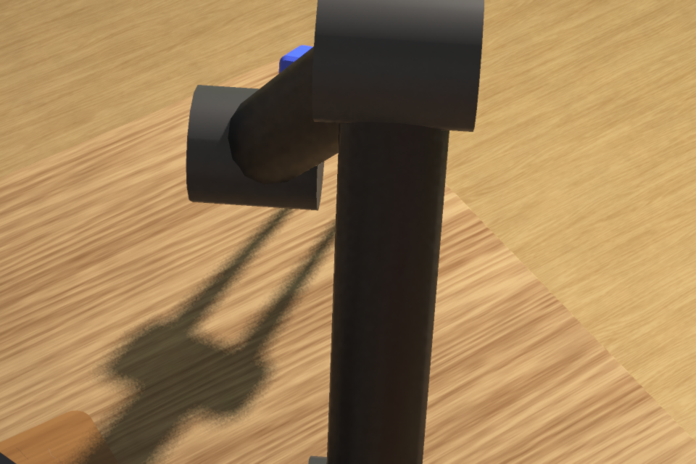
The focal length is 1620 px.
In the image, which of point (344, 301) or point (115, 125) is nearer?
point (344, 301)

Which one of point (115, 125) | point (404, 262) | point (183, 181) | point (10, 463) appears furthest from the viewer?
point (115, 125)

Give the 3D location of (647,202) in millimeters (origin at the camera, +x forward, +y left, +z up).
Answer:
(2559, -474, 46)

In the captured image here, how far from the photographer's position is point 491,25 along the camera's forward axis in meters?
2.841

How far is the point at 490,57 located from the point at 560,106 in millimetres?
163

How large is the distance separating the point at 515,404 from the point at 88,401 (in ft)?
1.061

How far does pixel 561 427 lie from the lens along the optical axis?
1213 mm

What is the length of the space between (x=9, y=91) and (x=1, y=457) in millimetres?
1646

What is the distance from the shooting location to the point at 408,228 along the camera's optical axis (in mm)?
851

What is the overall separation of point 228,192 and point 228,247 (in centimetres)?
31.8

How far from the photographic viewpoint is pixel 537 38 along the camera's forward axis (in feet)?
9.252

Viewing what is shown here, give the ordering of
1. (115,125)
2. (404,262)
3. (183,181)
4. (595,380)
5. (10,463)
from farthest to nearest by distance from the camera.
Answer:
(115,125) → (183,181) → (595,380) → (10,463) → (404,262)

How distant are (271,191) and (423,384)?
166 mm

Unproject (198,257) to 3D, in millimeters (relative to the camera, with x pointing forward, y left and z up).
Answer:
(1320, 122, -21)

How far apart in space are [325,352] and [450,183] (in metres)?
1.347

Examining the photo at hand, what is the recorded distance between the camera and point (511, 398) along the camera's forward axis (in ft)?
4.036

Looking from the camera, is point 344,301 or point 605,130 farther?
point 605,130

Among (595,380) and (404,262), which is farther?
(595,380)

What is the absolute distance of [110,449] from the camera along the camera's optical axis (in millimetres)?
1193

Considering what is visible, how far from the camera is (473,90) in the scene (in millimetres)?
790

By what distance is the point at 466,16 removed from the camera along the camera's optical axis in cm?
78.8

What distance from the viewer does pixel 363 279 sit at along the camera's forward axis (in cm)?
87.1

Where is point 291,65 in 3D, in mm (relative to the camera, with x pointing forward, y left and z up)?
(915, 32, 94)
